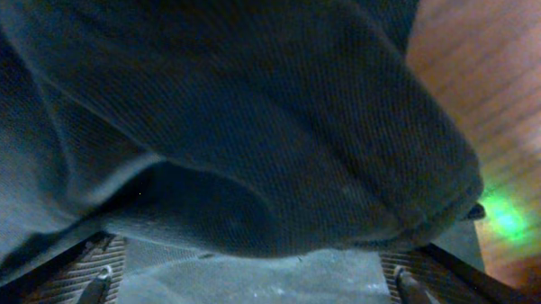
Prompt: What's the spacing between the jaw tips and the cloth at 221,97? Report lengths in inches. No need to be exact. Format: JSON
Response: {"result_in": 2}

